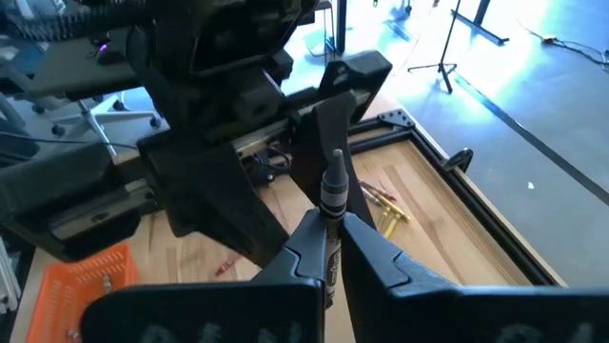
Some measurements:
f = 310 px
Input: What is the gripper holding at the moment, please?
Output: A dark grey or black crayon.
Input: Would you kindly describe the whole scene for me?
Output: Black robotic equipment hangs over a light wooden table with a dark frame along its edge, and a dark crayon is held upright between the gripper's fingers. A few other crayons lie on the table, and an orange plastic basket sits on the left. Behind the table there is a grey floor with cables, a stand and the wheeled base of a chair.
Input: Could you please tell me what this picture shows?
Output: A black robotic gripper holds a dark crayon above a wooden table, with more crayons and an orange basket nearby.
Input: How far does the grey crayon at column 333, row 206 lie from the point of view of this shot? Use m.
Output: 0.094 m
Input: is the camera less than 0.2 m away from pixel column 43, row 166
Write 1 for yes and 0 for no.
Output: 1
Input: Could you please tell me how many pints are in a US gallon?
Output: Eight pints.
